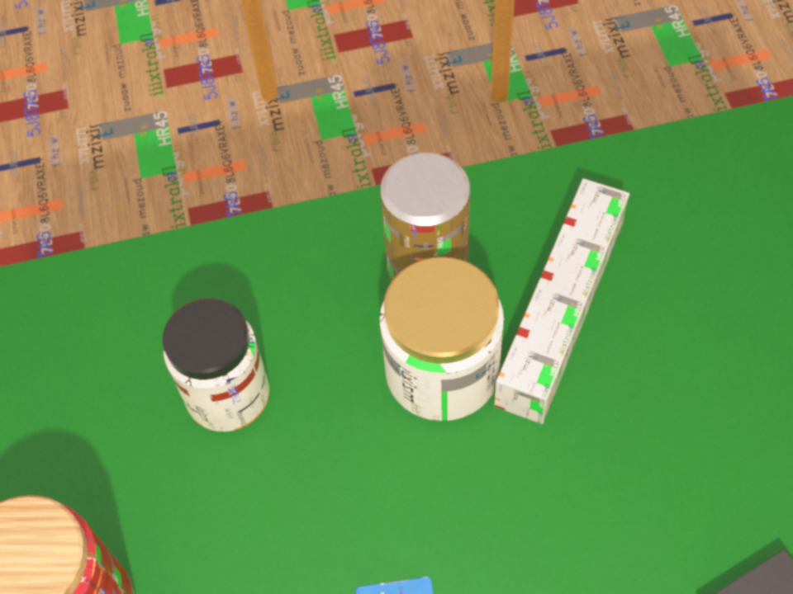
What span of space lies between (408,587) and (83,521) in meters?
0.233

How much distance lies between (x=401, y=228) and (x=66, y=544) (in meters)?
0.321

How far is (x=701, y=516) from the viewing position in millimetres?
840

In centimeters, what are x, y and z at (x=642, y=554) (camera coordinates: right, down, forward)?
(17.6, 18.5, 82.7)

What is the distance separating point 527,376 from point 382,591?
0.187m

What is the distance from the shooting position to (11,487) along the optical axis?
2.863 ft

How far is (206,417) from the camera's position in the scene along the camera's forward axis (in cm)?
86.3

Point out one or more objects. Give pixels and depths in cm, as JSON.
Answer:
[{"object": "can", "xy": [424, 210], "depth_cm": 83.7}, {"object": "box", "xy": [561, 302], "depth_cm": 88.2}]

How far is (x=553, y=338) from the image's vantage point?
0.867 meters

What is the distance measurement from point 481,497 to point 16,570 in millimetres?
331

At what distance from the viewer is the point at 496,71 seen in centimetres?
182.3

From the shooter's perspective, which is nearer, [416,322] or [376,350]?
[416,322]

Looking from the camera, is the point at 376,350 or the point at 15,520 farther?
the point at 376,350

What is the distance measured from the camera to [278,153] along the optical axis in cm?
184.8

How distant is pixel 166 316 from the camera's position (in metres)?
0.943

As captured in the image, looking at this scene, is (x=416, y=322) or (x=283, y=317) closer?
(x=416, y=322)

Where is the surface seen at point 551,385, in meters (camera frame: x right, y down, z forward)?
(0.114, 0.065, 0.847)

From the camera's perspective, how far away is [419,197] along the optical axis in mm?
843
